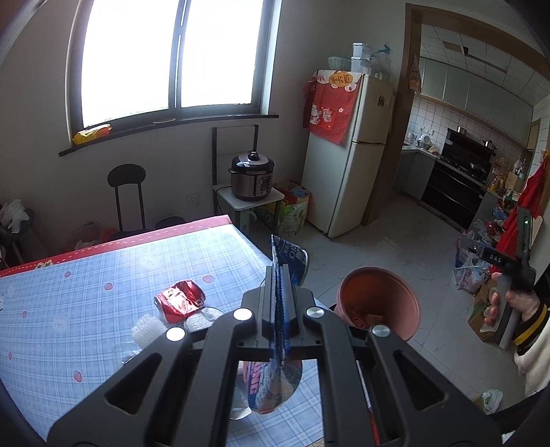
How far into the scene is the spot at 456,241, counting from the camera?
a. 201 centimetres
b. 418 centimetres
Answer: a.
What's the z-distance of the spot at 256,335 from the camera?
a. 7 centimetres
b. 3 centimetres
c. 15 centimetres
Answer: a.
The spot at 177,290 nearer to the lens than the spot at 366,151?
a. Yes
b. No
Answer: a.
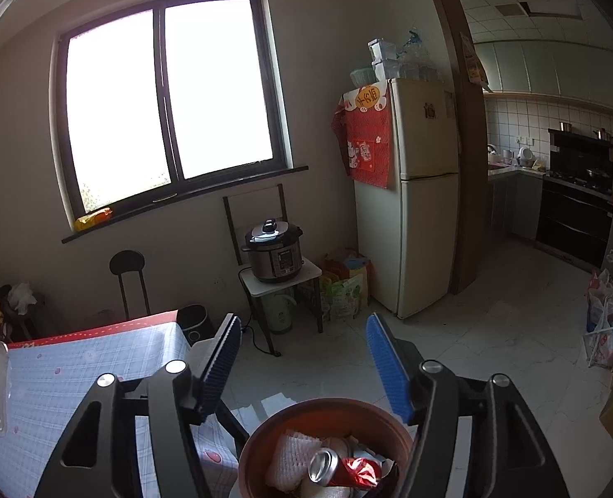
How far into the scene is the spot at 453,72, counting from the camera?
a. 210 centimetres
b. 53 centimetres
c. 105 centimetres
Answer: c.
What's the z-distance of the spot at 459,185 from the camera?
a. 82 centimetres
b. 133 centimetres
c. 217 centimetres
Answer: b.
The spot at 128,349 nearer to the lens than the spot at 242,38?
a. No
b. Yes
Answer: b.
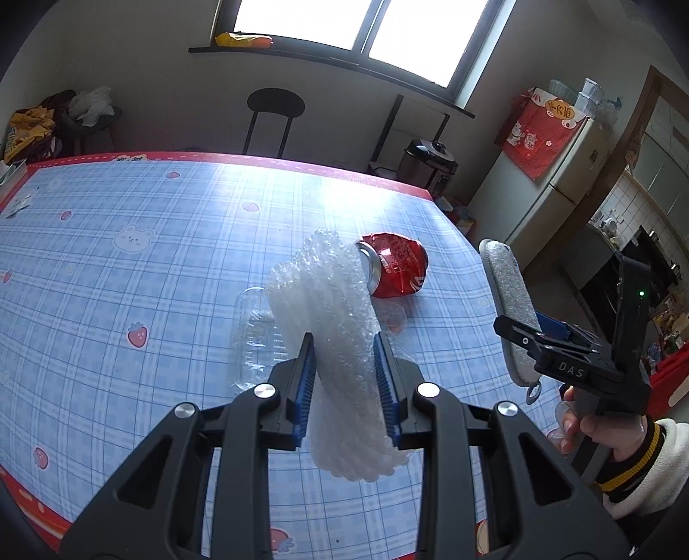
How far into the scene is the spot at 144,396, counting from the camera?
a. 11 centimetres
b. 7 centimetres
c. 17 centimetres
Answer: c.
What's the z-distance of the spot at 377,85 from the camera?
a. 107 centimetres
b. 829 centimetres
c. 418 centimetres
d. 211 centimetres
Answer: a.
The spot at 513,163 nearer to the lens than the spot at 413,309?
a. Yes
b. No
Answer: b.
